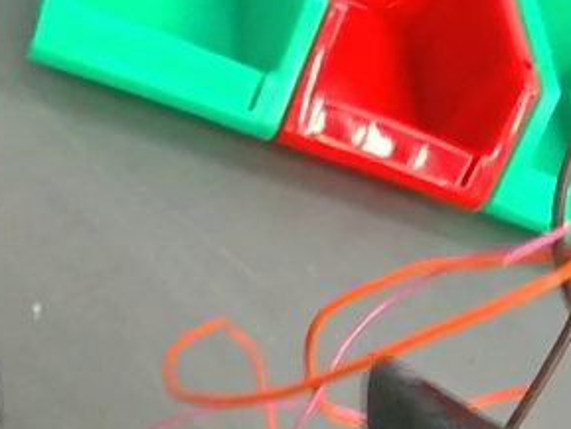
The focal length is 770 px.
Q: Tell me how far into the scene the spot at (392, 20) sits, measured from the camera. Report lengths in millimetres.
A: Somewhere near 533 millimetres.
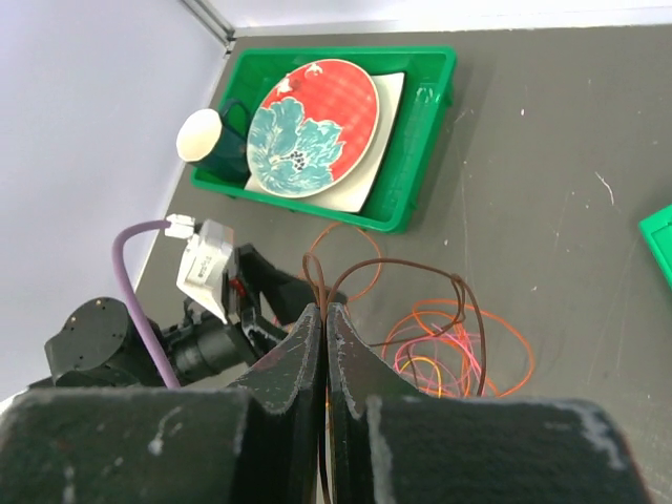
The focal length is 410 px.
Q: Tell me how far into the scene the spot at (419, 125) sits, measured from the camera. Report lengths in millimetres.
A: Somewhere near 558 millimetres.
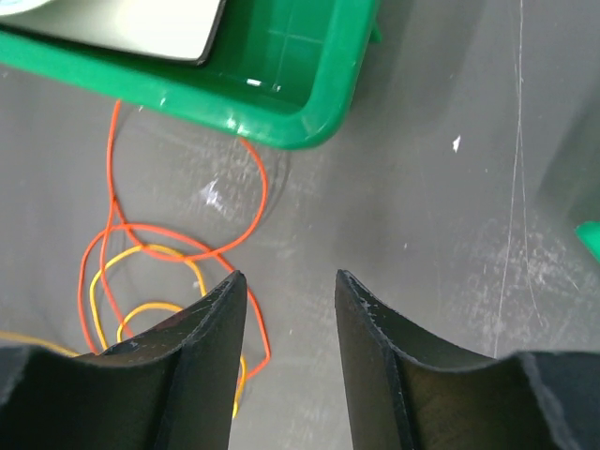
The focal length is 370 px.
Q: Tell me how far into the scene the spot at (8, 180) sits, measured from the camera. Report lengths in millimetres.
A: Somewhere near 248 millimetres.
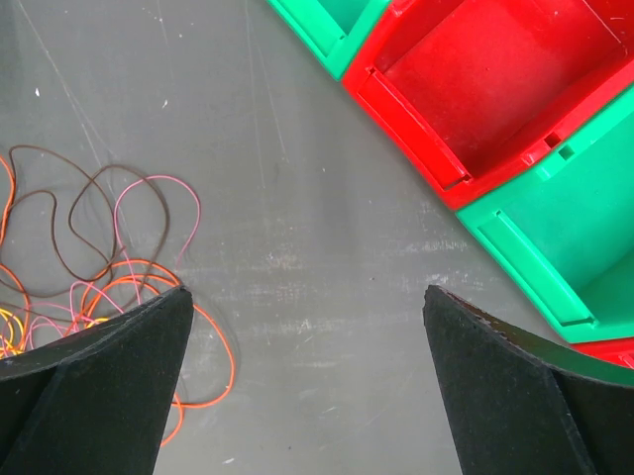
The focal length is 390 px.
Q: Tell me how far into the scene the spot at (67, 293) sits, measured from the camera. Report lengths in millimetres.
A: Somewhere near 334 millimetres.
